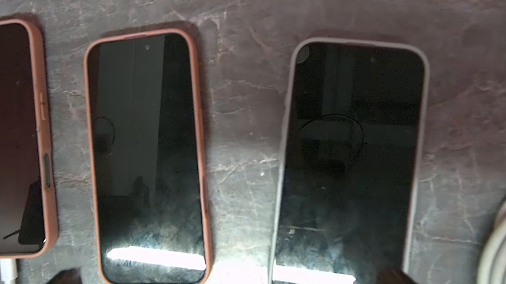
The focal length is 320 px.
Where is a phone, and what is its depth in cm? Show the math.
Location: (355, 100)
Endpoints: (280, 173), (414, 188)
Span in pixels = √((414 - 280)² + (188 - 173)²) = 135 px
Physical span ≈ 7.4 cm
Distance from the camera = focal length × physical span / span in pixels = 320 × 7.4 / 135 = 17.5 cm
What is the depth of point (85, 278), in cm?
21.5
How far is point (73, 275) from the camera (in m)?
0.095
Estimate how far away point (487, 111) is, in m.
0.178
